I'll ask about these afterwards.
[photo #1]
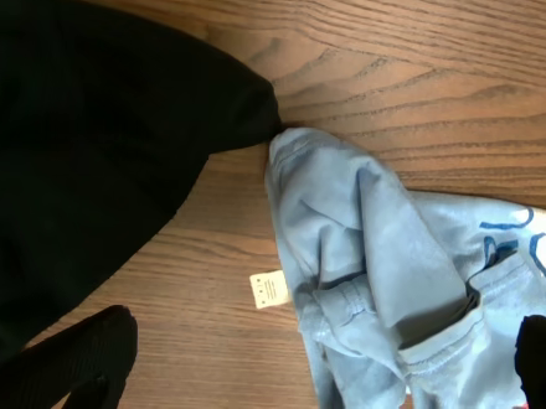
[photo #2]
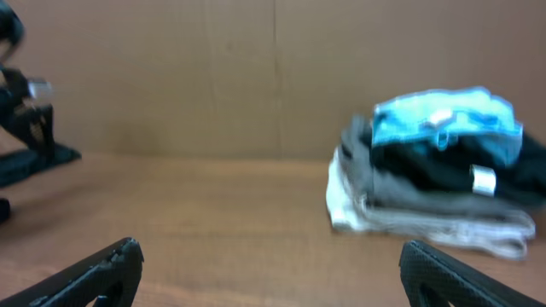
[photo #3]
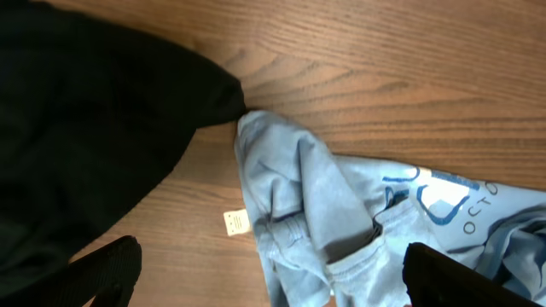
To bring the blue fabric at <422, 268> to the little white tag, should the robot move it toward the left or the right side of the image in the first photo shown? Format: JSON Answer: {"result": "left"}
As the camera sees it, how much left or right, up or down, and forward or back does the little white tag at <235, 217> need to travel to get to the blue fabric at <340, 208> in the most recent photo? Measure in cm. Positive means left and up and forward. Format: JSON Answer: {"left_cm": -9.2, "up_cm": 1.8, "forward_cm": -4.5}
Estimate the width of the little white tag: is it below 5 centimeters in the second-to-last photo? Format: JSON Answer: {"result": true}
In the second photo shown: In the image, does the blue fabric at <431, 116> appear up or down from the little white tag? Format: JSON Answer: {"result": "up"}
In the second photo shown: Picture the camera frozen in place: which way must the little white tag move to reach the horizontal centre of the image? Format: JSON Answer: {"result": "left"}
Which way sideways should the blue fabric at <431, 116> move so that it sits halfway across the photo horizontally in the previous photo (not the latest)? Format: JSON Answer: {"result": "left"}
